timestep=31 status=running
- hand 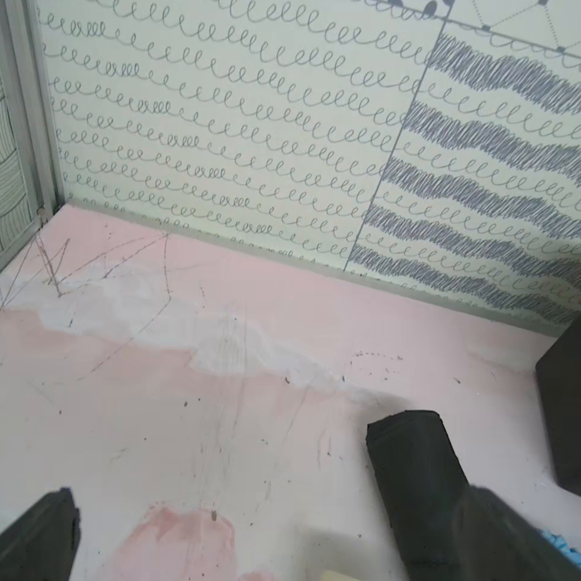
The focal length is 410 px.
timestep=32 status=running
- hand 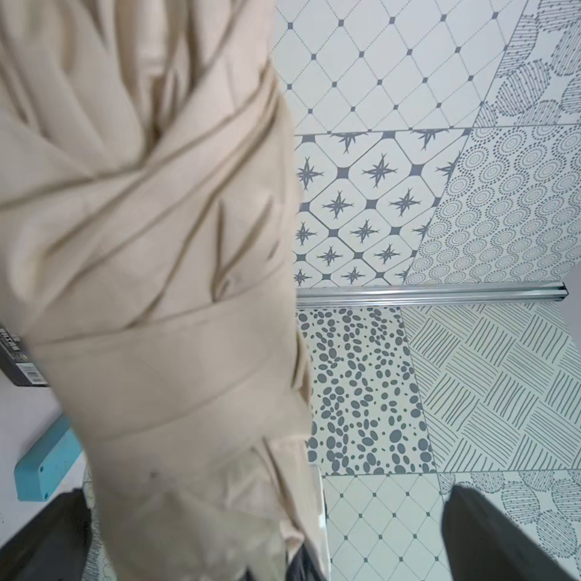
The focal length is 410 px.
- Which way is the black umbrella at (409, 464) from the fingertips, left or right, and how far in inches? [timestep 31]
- My estimate is 4.2 inches to the right.
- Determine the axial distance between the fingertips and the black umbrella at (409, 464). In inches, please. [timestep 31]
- Approx. 5.9 inches.
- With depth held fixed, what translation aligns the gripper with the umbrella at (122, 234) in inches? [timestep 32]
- Move the gripper 0.9 inches to the left and 2.6 inches up.
